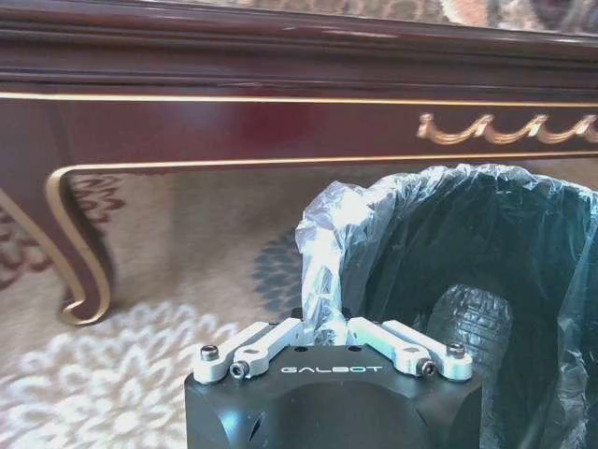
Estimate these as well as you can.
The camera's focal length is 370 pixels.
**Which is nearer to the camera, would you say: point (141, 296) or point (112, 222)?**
point (141, 296)

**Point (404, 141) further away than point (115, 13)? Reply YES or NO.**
YES.

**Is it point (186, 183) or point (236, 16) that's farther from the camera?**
point (186, 183)

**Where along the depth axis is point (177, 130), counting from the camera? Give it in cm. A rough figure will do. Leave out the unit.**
49

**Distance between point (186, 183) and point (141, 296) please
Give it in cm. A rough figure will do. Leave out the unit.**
44

